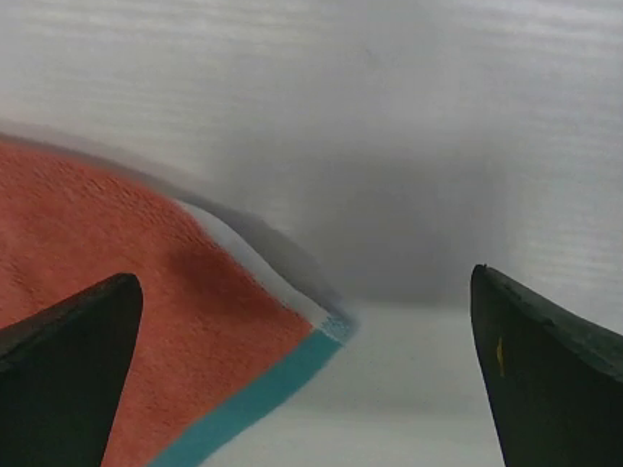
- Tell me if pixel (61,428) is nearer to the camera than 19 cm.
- Yep
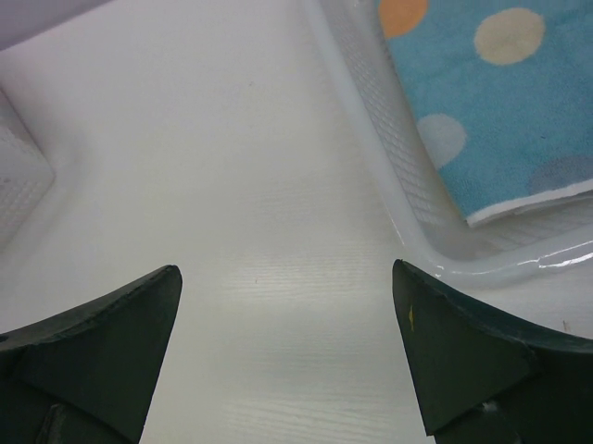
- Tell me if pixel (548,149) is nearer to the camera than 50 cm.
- Yep
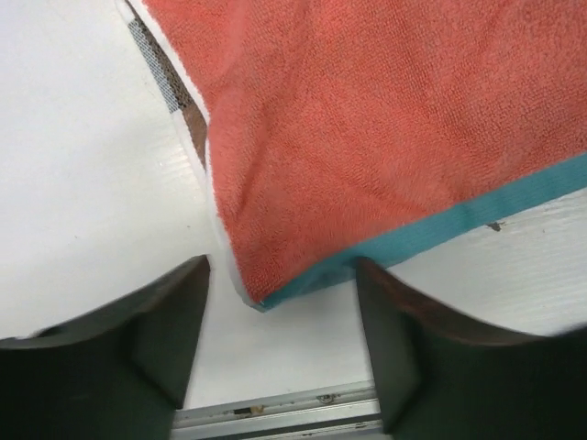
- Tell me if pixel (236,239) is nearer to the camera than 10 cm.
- Nope
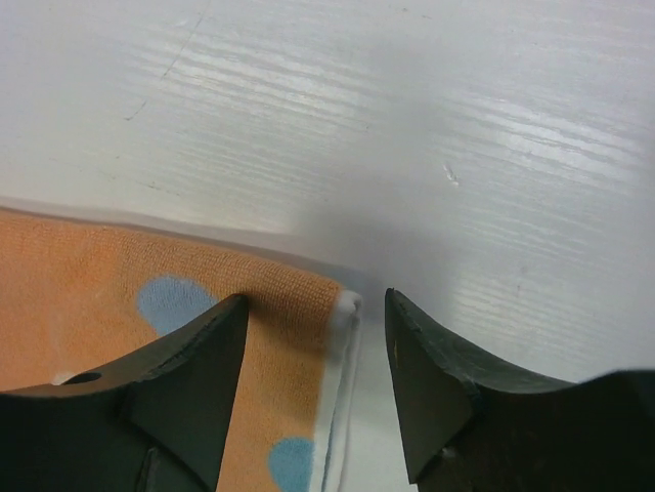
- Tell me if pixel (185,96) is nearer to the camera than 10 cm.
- Nope
